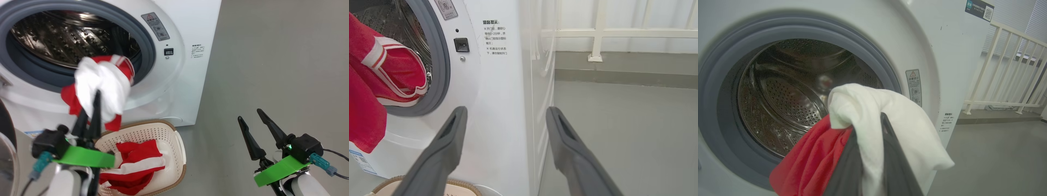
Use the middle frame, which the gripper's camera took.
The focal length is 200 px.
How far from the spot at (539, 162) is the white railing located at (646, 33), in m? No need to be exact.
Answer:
Around 0.87 m, point to point.
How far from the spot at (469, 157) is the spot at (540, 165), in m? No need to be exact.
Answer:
Around 0.21 m, point to point.
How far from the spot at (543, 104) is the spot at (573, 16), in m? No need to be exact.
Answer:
Around 0.77 m, point to point.
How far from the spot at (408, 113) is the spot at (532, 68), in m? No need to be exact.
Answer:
Around 0.29 m, point to point.
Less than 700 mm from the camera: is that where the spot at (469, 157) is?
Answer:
Yes.
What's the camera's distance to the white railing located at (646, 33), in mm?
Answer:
I'd say 997 mm.
